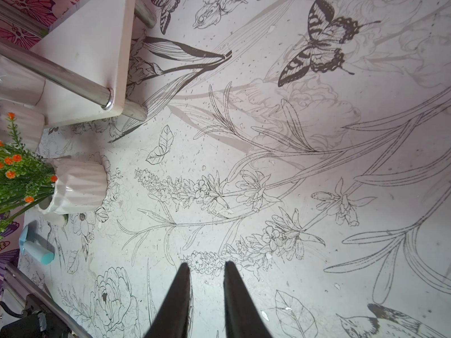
Measured along the approach axis, the fingertips are short of the white pot at (81,183) by 21.1 centimetres.
In the photo, the white pot at (81,183) is found to the left of the gripper.
